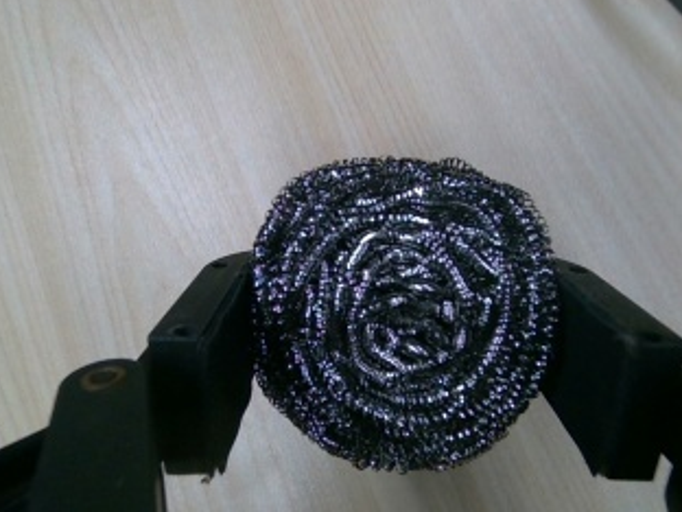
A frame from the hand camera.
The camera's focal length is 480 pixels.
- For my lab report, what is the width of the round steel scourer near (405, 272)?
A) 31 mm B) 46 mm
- B) 46 mm
